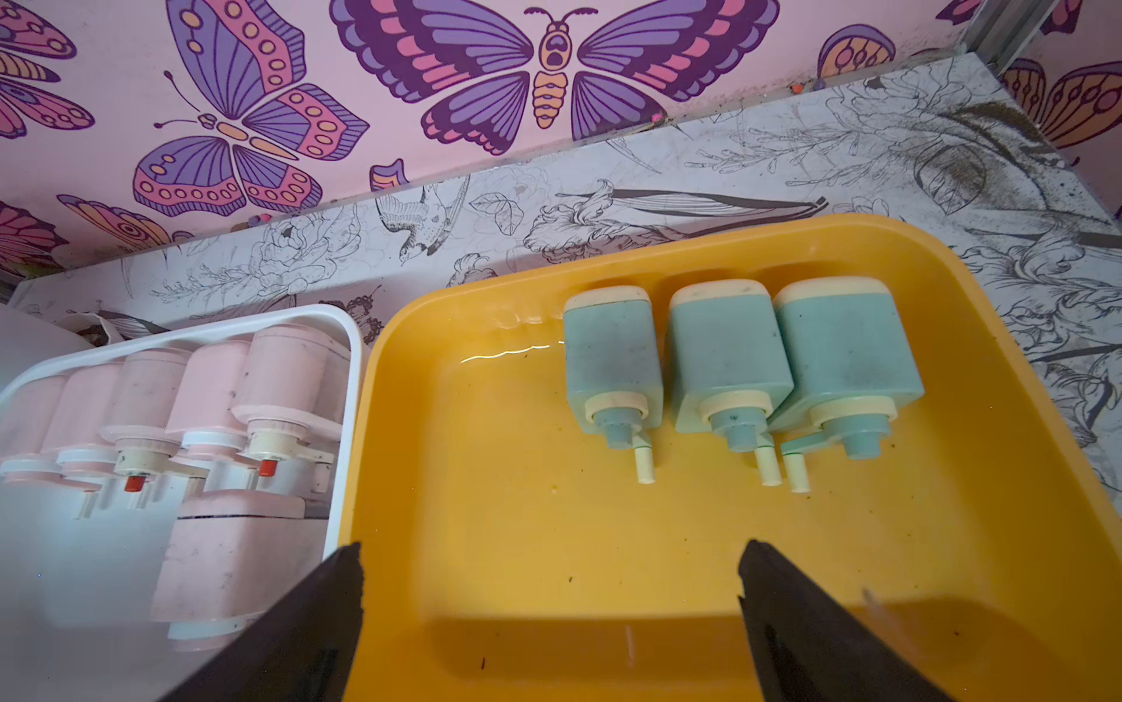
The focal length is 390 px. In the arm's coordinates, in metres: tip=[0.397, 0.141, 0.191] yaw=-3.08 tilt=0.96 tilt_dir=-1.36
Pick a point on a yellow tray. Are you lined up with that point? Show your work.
Yellow tray: pixel (485, 426)
Spot straight below the gripper: (613, 568)
Offset right in the picture ≈ -0.093 m
Offset up in the picture ≈ 0.091 m
Picture right, in the arm's axes = (cos(yaw), sin(yaw)) = (cos(-3.08), sin(-3.08)) = (-0.998, -0.062)
Picture up, in the arm's axes = (-sin(yaw), cos(yaw)) = (0.062, -0.998)
Move = offset right × picture right + offset up × picture up = -0.093 × (-0.998, -0.062) + 0.091 × (0.062, -0.998) = (0.098, -0.085) m
Goal = tip + move = (0.397, 0.141) + (0.098, -0.085) = (0.495, 0.056) m
Length of the move = √(0.098² + (-0.085)²) = 0.130 m
Lined up (within 0.02 m)? 0.130 ≥ 0.02, so no
